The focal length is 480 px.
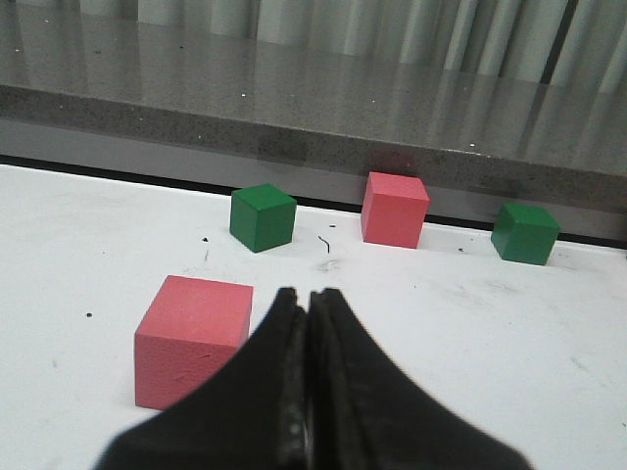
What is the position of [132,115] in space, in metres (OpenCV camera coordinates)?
(-0.206, -0.112, 0.549)

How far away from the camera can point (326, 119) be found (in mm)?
598

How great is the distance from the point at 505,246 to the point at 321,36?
2.543 ft

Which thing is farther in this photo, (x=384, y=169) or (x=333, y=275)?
(x=384, y=169)

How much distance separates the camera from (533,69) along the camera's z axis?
44.58 inches

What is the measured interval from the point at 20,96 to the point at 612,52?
119.1 centimetres

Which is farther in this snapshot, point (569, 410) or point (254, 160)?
point (254, 160)

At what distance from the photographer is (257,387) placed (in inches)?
2.90

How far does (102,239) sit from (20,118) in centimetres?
21.3

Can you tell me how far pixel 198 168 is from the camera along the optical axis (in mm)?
578

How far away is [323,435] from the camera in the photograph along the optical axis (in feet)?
0.28

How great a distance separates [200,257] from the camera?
18.02 inches

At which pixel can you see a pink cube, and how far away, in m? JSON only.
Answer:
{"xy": [191, 338], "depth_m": 0.275}

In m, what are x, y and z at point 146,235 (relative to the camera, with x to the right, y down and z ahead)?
(-0.167, 0.022, 0.480)

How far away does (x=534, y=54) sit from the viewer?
111.9cm

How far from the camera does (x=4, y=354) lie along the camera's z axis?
0.32 meters

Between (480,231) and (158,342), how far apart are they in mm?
435

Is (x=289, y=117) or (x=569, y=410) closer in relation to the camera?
(x=569, y=410)
